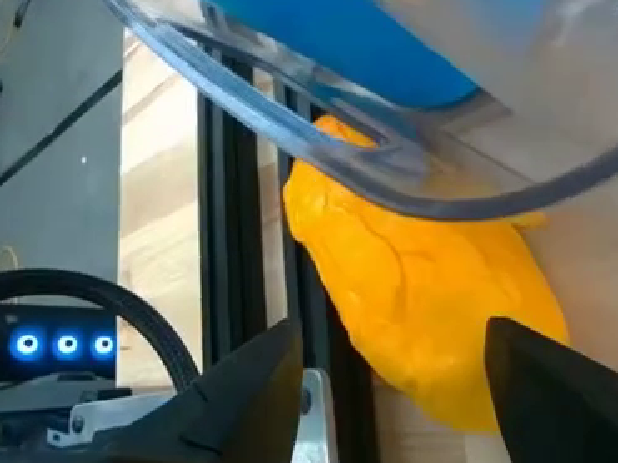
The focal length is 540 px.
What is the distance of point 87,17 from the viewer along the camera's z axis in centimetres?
336.0

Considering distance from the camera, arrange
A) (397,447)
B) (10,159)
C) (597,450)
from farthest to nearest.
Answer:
(10,159) → (397,447) → (597,450)

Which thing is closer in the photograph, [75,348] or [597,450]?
[597,450]

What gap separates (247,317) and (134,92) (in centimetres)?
20.8

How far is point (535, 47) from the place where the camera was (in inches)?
6.56

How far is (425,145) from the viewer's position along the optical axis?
19.1 cm

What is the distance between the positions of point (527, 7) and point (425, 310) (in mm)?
104

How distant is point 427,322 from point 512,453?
41 millimetres

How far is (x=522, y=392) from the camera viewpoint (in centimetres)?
8.5

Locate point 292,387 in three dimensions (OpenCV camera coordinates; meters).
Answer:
(-0.003, 0.027, 0.092)

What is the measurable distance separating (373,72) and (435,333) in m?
0.081

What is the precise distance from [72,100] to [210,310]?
137.26 inches

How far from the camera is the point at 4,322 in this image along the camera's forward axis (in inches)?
80.45

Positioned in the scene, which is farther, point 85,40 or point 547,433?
point 85,40

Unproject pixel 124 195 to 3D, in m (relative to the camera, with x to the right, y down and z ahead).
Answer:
(-0.117, -0.023, 0.353)

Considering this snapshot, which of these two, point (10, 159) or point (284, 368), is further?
point (10, 159)

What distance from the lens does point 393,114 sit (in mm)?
195

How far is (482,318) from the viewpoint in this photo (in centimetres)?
12.4

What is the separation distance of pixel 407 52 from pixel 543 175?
2.16 inches

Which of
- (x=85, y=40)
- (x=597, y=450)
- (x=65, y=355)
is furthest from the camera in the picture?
(x=85, y=40)

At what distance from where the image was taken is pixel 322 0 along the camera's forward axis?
5.19 inches

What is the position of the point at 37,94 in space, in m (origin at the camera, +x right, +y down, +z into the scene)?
(-1.838, -0.933, 3.810)

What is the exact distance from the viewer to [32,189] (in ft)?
11.863
